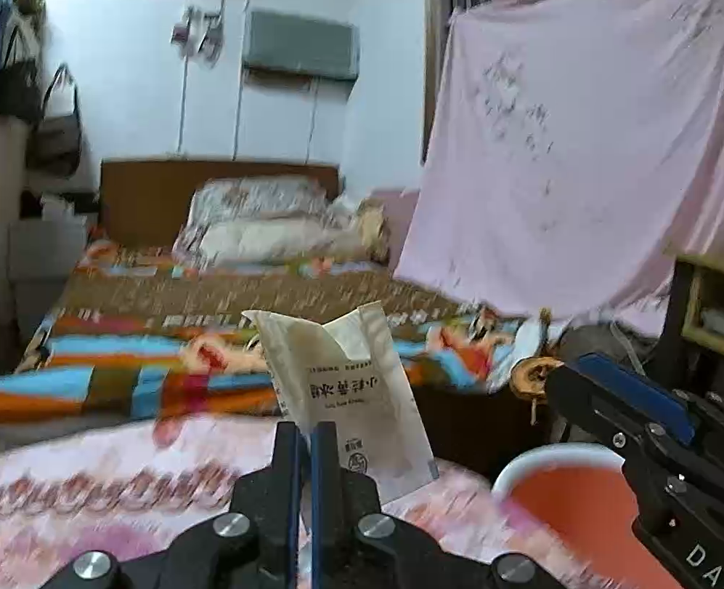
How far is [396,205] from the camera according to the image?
7.395 ft

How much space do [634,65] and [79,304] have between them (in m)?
1.76

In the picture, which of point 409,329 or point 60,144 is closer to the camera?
point 409,329

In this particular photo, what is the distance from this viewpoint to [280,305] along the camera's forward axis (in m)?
1.33

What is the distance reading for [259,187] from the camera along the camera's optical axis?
2.19 m

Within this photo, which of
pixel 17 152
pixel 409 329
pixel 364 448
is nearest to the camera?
pixel 364 448

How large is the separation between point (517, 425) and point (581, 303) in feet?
1.76

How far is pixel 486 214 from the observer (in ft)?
5.35

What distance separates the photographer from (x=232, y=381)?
675 millimetres

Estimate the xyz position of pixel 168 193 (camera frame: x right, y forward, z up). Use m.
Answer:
(-1.060, 2.275, 0.581)

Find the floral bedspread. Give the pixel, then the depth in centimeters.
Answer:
(36, 518), 19.9 centimeters

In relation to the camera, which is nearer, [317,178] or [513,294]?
[513,294]

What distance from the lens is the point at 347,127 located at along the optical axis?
107.73 inches

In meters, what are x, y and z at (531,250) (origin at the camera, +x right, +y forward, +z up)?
(0.581, 1.444, 0.154)

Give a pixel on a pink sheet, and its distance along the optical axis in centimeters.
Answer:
[588, 169], 122.1 centimeters

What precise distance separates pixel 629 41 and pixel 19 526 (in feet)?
5.25

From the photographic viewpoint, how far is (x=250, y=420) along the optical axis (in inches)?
13.56

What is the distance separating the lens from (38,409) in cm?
46.9

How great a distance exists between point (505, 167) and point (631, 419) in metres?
1.58

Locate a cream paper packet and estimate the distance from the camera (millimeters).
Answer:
(345, 391), 134 millimeters
